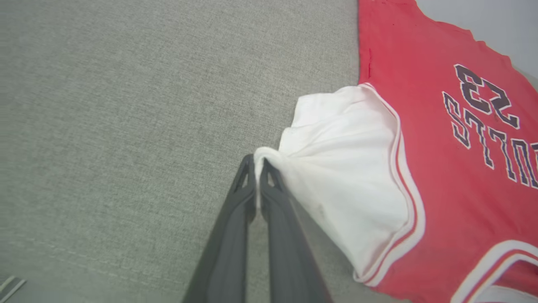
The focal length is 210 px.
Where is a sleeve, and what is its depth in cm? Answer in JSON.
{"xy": [344, 168], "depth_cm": 15.0}
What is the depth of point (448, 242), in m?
0.148
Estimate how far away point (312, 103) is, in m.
0.174
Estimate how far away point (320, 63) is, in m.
0.202
